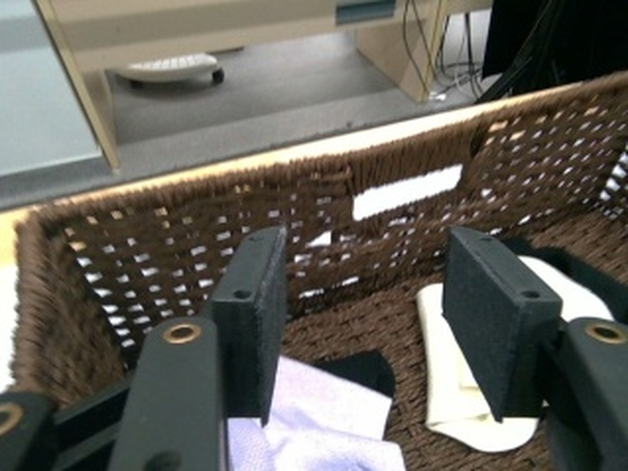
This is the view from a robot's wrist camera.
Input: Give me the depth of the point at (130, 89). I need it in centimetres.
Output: 181.2cm
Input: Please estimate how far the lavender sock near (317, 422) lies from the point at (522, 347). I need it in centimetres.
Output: 15.5cm
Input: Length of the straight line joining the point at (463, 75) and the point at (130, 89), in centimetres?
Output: 139.5cm
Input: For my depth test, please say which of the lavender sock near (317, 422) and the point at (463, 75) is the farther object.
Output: the point at (463, 75)
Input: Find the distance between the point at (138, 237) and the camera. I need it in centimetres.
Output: 20.2cm
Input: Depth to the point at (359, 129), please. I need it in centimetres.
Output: 157.1cm
